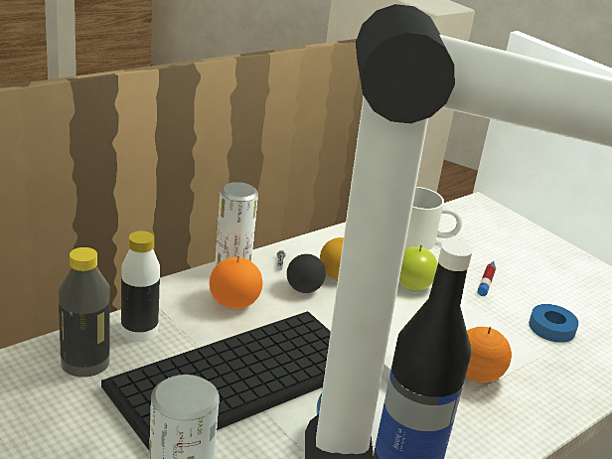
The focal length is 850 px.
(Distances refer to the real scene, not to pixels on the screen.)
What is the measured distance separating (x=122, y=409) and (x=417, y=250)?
498 millimetres

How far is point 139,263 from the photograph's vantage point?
41.55 inches

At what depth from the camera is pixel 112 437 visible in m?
0.96

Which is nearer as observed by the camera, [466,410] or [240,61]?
[466,410]

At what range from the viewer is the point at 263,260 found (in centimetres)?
130.7

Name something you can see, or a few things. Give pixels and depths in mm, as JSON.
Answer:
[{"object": "bottle", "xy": [140, 289], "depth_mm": 1067}, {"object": "keyboard", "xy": [236, 372], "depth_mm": 1048}, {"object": "marker", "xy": [487, 279], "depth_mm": 1302}]

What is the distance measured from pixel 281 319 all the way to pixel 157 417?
368 mm

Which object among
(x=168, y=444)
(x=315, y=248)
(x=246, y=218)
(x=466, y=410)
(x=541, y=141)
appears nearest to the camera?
(x=168, y=444)

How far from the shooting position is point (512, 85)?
0.60 m

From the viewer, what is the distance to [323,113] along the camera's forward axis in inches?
66.94

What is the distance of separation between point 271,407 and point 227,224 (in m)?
0.30

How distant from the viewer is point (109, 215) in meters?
1.48

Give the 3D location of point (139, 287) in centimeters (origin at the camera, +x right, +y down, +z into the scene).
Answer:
(-20.4, 7.2, 106.6)

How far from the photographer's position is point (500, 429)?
40.65 inches

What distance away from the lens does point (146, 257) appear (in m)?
1.06

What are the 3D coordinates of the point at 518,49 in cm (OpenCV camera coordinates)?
(36.6, -31.1, 145.7)

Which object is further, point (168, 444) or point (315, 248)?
point (315, 248)

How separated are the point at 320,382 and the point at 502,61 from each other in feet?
1.84
